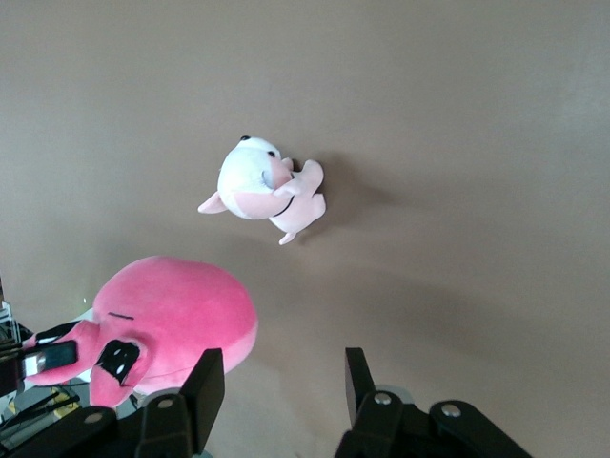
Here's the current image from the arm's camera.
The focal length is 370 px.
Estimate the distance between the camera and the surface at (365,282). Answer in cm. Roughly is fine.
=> 61 cm
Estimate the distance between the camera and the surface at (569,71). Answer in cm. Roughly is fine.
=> 42 cm
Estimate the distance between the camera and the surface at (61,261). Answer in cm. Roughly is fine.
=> 112 cm
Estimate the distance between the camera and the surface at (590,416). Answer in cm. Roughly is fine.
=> 48 cm
